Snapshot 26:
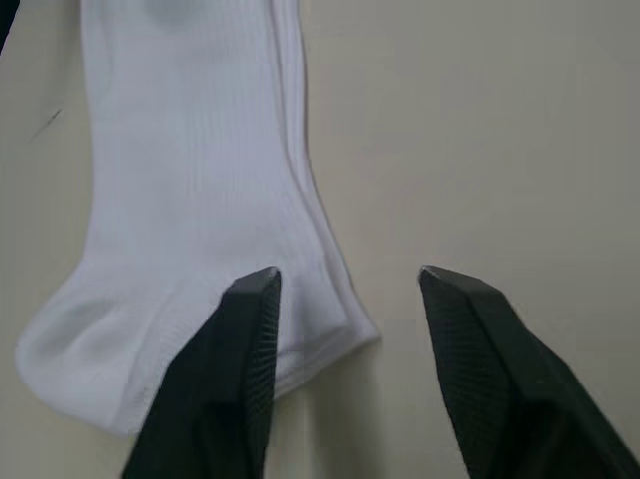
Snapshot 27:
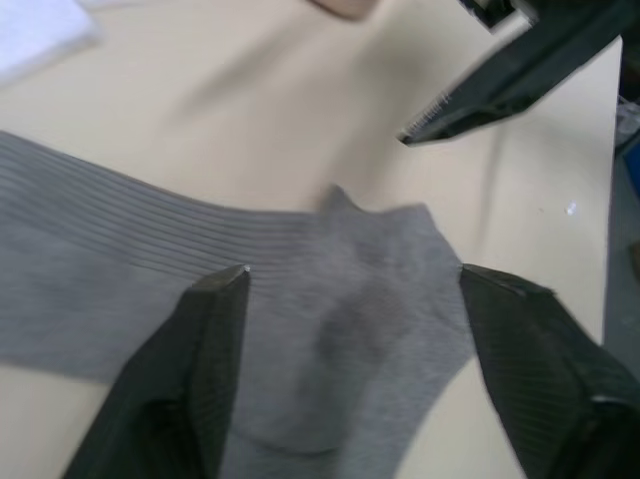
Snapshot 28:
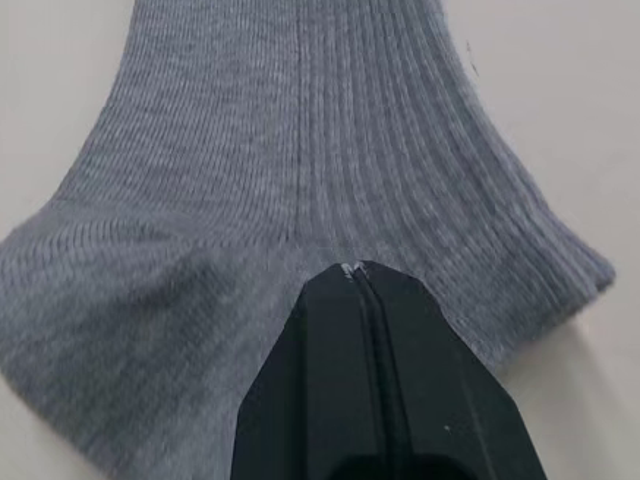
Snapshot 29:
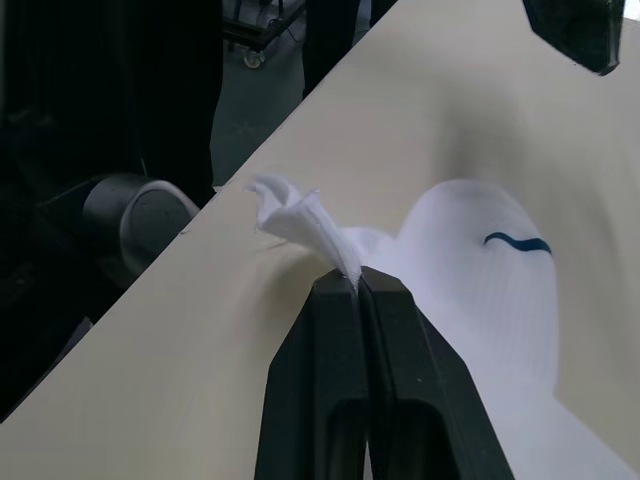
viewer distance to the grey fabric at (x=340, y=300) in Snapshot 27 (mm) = 156
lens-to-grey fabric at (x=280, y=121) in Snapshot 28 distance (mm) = 119
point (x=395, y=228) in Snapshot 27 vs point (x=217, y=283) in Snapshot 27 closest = point (x=217, y=283) in Snapshot 27
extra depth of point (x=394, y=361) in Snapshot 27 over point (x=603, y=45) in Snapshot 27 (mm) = 44
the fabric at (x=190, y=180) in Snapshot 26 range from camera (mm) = 144
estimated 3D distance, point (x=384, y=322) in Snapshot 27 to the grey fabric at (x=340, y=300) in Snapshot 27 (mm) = 19
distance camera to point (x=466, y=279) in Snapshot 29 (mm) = 163
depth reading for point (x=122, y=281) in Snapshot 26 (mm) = 135
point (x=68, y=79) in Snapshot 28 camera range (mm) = 123
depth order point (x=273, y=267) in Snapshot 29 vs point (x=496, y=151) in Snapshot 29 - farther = point (x=496, y=151) in Snapshot 29
